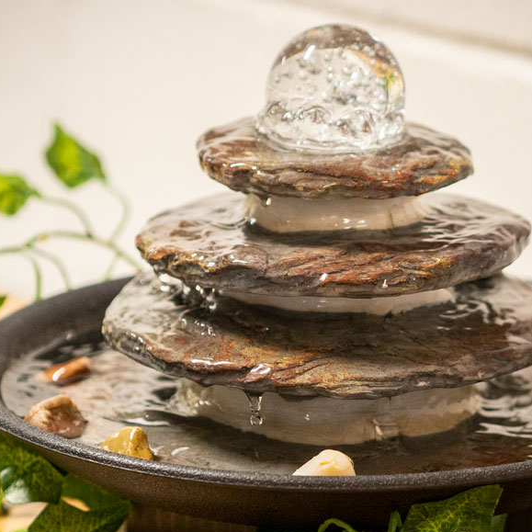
Now find how far the dark ceramic bowl near 339,490 is from the middle slate disc near 333,255. [cm] Just the number. 9.6
For this image, determine the depth of the dark ceramic bowl. [cm] Just the number. 61.8
Can you tell how far the glass orb with bubbles is from the camera? [cm] Just the number. 70.8
Please tell me the depth of the surface at 363,128 as seen from the camera. [cm] Just the number. 70.7
Work out which of the surface at 367,491 and the surface at 93,381 is closer to the camera. surface at 367,491
